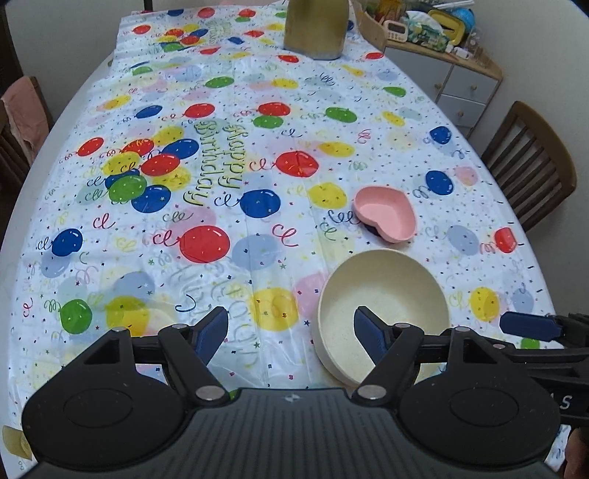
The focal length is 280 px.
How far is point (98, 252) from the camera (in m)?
0.25
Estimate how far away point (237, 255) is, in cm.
26.3
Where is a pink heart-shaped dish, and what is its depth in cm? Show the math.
Pixel: (385, 213)
Opposite edges: (360, 189), (415, 233)
Apparent size = √((415 − 360)² + (233 − 189)²) = 70 px
Physical size ≈ 7.8 cm
Distance = focal length × physical size ÷ apparent size = 280 × 7.8 ÷ 70 = 31.2 cm
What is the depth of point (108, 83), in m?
0.40
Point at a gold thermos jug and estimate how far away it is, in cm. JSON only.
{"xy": [315, 29], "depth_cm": 45.0}
